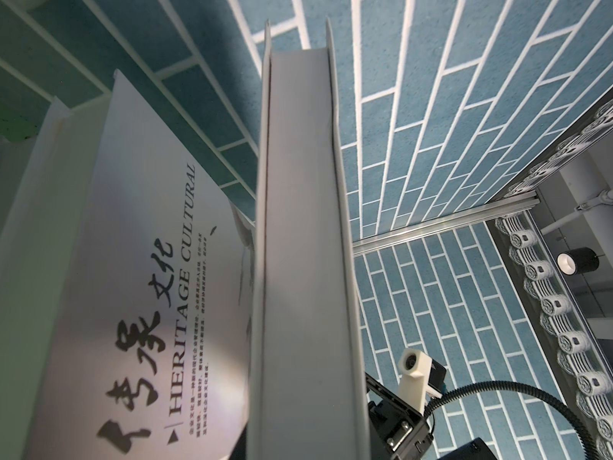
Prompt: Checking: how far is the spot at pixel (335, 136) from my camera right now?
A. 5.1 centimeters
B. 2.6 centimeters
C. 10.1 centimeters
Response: C.

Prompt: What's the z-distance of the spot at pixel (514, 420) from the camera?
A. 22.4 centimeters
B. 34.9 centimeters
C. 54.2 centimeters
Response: C.

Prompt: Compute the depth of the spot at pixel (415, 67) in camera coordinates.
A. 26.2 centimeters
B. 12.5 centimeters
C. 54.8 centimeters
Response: A.

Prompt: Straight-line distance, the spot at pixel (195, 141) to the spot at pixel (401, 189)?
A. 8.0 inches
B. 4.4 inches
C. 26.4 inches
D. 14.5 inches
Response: D.

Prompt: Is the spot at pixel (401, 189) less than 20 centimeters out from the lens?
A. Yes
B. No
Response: B.

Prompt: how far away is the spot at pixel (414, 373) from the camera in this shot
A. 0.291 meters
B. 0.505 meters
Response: A.

